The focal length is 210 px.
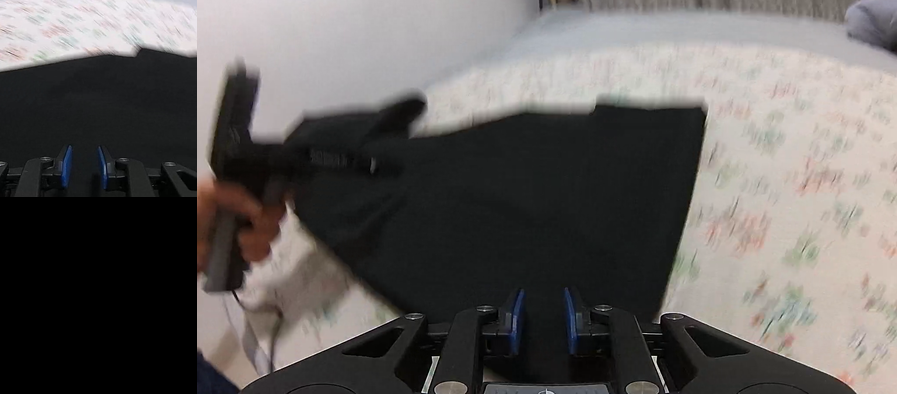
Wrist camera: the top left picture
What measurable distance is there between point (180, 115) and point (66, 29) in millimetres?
252

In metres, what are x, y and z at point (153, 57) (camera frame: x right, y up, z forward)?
(0.089, 0.066, 0.330)

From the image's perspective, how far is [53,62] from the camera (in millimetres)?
285

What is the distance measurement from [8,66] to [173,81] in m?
0.230

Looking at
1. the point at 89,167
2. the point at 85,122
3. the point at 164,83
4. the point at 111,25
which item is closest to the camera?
the point at 89,167

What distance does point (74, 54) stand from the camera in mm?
309

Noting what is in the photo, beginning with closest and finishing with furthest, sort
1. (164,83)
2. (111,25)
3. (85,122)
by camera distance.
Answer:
(85,122), (164,83), (111,25)

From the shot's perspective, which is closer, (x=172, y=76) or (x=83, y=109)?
(x=83, y=109)

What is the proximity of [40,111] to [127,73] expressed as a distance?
13.2 centimetres

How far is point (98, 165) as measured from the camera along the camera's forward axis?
0.587ft

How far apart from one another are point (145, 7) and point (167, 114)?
409mm

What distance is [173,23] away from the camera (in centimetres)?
47.8

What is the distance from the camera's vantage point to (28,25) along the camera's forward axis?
1.225ft

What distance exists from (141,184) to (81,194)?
0.083 metres

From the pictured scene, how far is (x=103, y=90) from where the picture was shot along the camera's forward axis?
255mm

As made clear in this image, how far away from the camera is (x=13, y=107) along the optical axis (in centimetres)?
21.8

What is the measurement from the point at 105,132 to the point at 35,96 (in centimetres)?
9.0

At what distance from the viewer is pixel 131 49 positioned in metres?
0.342

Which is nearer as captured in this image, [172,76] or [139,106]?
[139,106]

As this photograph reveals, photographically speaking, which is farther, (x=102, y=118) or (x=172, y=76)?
(x=172, y=76)

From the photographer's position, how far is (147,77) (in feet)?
0.942

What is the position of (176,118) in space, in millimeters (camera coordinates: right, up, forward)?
(91, -23, 236)

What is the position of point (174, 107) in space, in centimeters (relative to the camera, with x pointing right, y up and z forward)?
(9.3, -1.1, 24.9)
